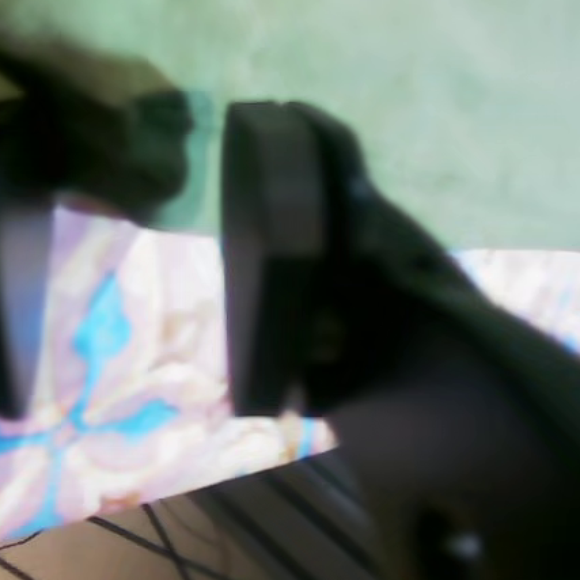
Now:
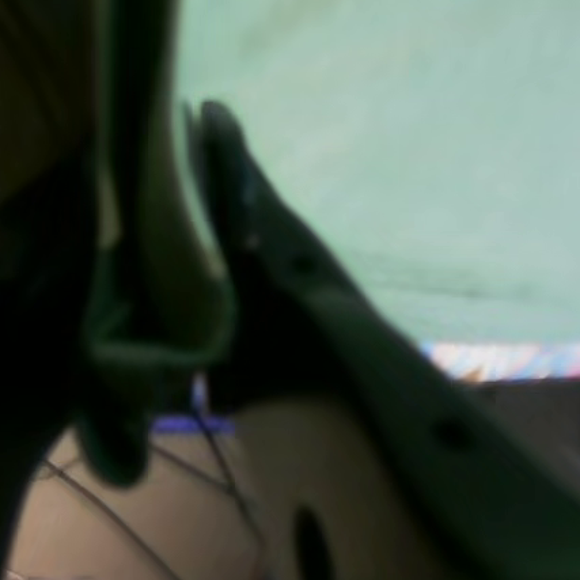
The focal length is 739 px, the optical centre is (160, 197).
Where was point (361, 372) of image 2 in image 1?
on the gripper
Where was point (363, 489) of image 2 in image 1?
on the gripper
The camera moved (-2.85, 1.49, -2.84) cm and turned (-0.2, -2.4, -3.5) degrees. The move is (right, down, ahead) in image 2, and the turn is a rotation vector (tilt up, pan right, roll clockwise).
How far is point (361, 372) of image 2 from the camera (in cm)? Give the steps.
Match in image 1: it moves with the camera, so can't triangulate
Depth by eye ~ 7.0 cm
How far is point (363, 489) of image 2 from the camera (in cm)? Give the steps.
Match in image 1: it moves with the camera, so can't triangulate
Depth by eye ~ 6.6 cm
